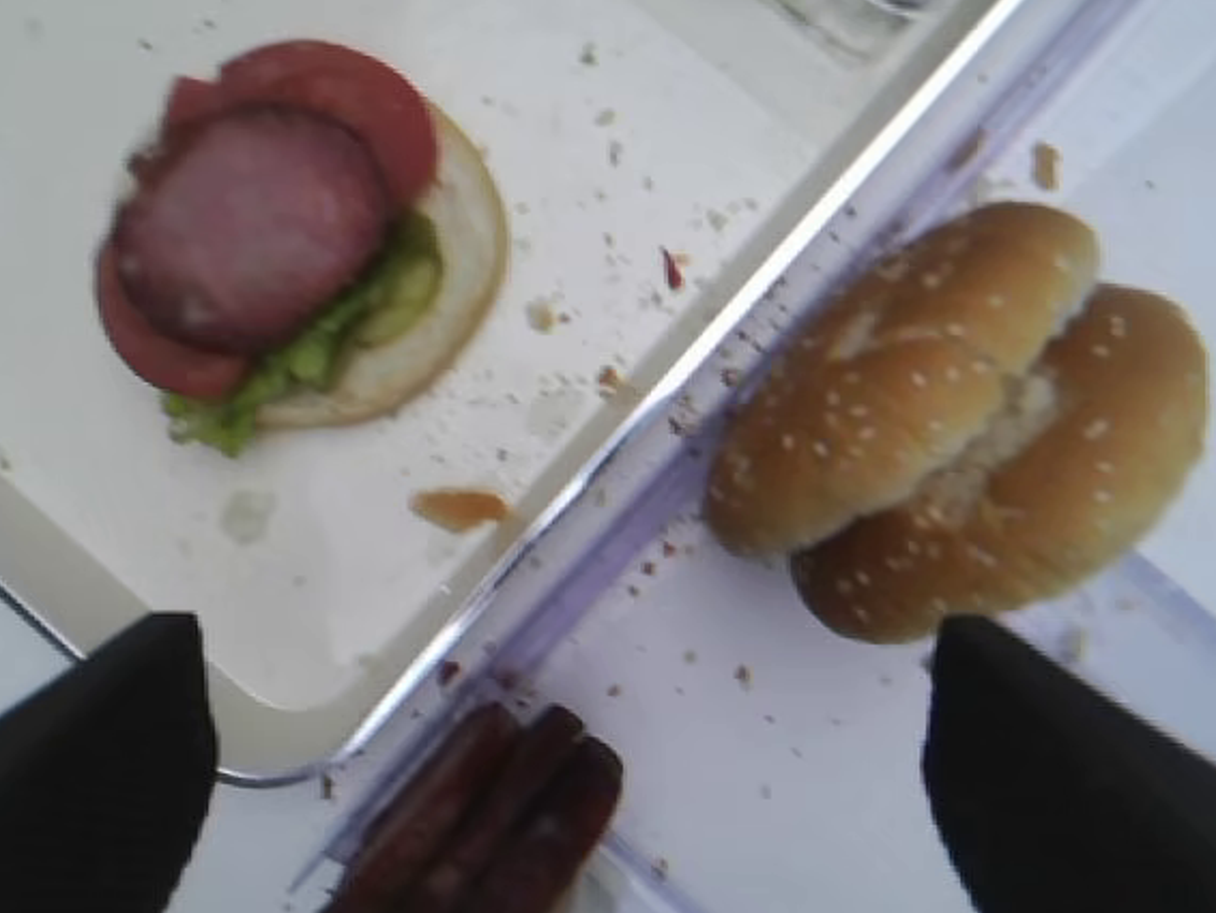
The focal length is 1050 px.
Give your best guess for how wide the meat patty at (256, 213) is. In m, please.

About 0.058 m

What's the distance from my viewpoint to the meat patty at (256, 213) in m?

About 0.222 m

